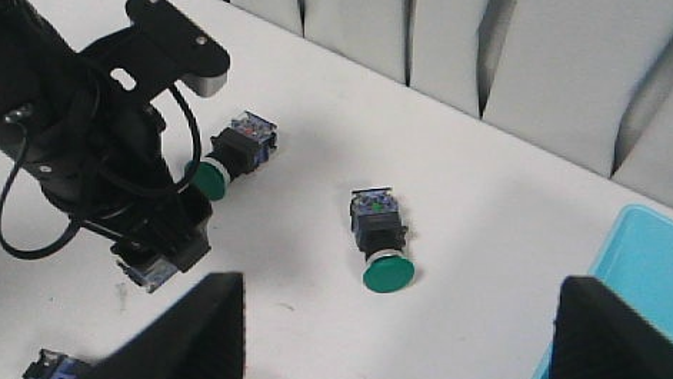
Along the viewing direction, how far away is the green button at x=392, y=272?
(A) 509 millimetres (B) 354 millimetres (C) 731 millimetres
A
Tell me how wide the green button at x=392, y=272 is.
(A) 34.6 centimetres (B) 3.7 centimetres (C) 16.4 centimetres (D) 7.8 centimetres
B
